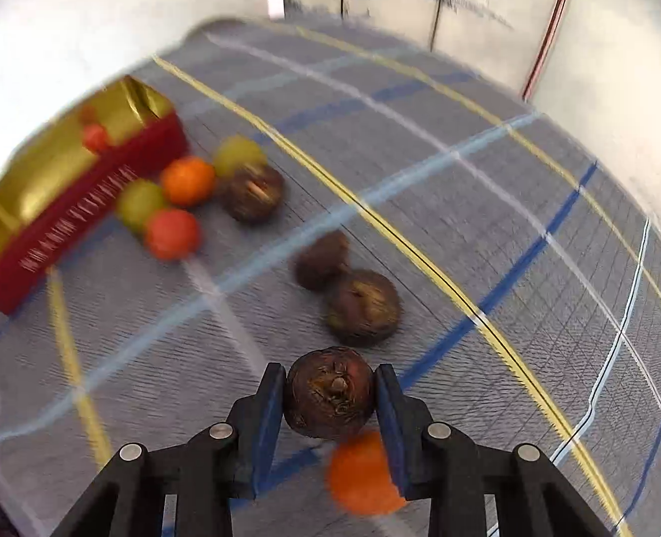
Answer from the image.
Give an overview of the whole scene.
A black two-fingered gripper holds a round, dark brown fruit-like object above a grey plaid cloth. More dark brown round objects and several orange, red and yellow-green ones lie on the cloth. At the left is a dark red box with a shiny gold interior and a small red item inside.
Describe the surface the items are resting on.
They rest on a grey cloth with a plaid pattern of yellow, blue and white lines.
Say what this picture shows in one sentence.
A gripper grasps a dark brown round object over a plaid cloth scattered with small colourful fruit-like items beside a red and gold box.
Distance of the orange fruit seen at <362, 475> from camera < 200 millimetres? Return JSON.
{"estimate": true}
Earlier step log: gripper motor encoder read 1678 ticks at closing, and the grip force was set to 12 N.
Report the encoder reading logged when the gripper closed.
1678 ticks
